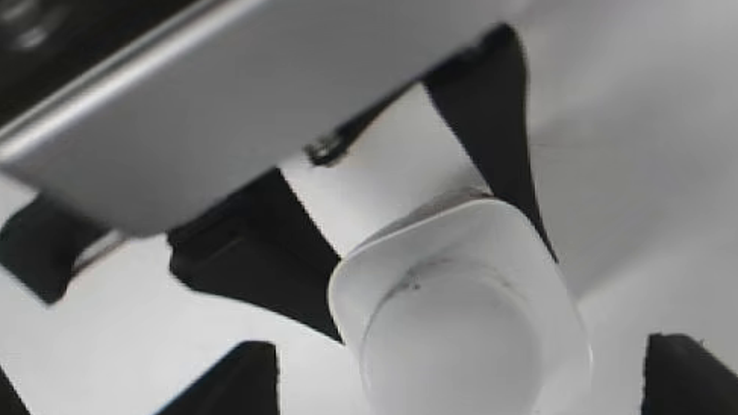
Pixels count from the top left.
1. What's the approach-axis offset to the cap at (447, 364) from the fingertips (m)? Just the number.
0.033
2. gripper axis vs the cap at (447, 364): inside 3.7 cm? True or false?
True
